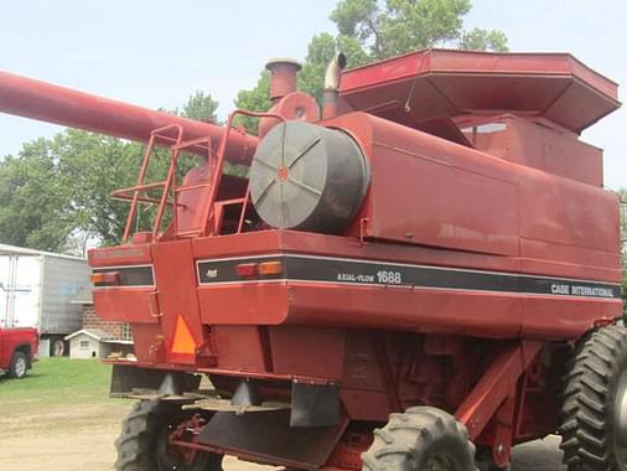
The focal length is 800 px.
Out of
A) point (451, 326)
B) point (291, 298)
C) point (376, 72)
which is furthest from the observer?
point (376, 72)

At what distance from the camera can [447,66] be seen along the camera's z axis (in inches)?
271

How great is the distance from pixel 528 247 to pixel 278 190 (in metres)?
2.45

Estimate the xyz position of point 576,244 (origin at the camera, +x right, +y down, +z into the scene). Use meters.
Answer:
(2.41, 0.09, 7.29)

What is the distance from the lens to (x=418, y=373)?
20.1ft

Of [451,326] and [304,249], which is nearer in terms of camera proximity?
[304,249]

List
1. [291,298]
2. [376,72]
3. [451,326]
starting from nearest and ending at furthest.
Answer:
1. [291,298]
2. [451,326]
3. [376,72]

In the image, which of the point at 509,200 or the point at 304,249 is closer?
the point at 304,249

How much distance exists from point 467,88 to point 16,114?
12.5 feet

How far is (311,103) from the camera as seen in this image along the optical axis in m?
6.53

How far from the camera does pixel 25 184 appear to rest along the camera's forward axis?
217 ft

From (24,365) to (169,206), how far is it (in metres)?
15.0

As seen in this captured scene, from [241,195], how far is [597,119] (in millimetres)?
3948

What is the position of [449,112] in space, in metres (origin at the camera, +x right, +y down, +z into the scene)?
(1.25, -1.14, 7.41)

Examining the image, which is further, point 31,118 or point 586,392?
point 586,392

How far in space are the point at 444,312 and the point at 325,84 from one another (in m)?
2.01

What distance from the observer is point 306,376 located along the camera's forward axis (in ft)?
16.8

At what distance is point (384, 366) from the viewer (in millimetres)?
5820

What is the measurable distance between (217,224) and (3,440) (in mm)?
6807

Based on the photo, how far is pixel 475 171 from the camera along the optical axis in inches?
237

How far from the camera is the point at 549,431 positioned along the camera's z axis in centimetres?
722

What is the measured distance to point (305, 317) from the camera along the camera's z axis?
4.77 m

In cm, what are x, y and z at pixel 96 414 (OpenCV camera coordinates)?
(-364, 300, 1325)
